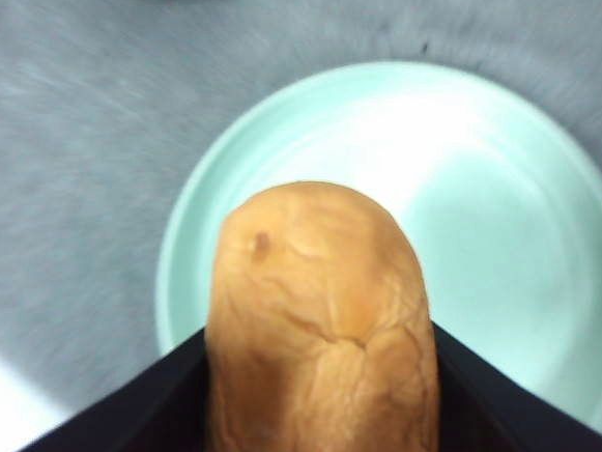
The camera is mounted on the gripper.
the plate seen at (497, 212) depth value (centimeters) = 21
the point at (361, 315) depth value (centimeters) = 9
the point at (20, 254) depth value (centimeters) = 26
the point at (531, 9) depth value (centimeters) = 23
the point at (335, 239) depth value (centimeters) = 9
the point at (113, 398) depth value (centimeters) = 8
